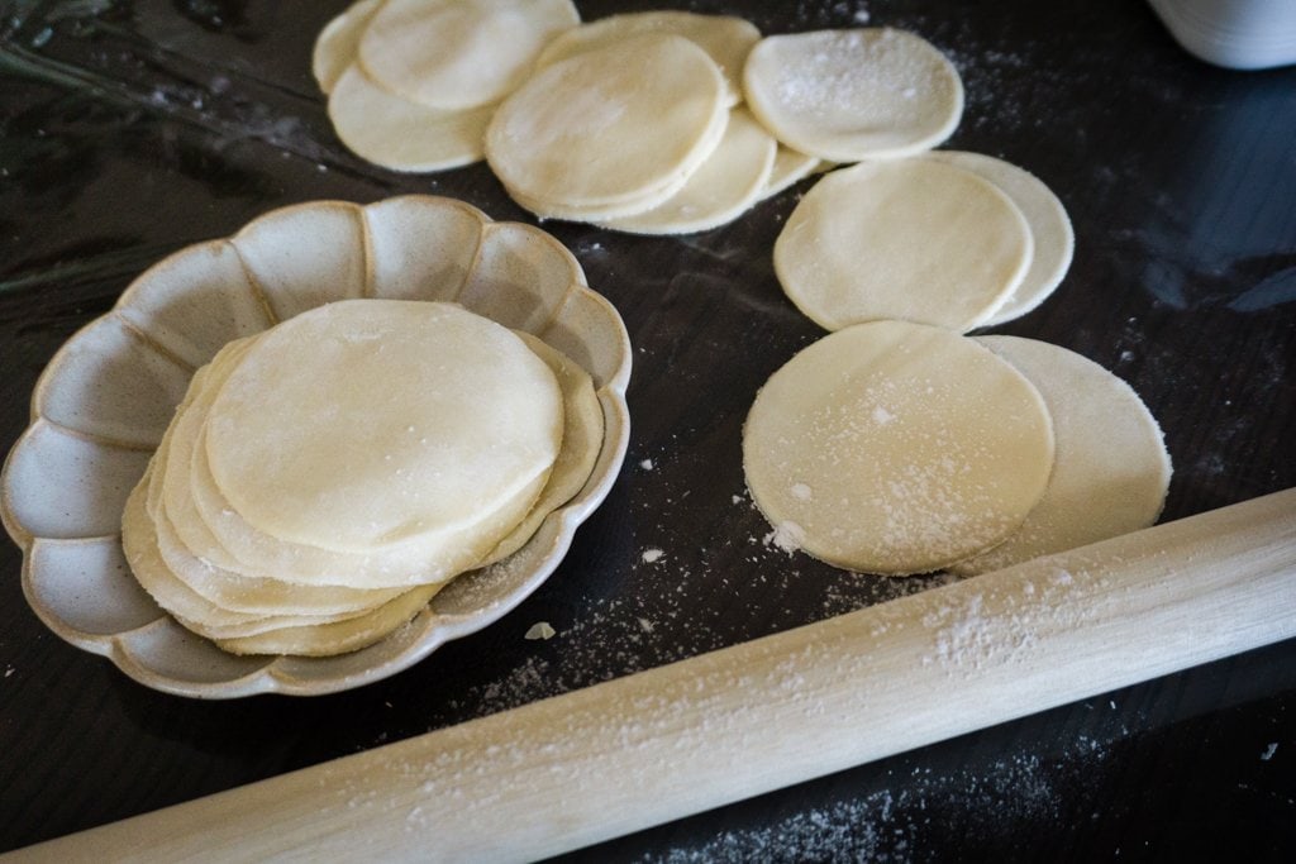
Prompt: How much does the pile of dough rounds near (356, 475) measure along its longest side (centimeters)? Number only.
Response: 12.0

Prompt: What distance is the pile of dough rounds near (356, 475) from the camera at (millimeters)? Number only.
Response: 403

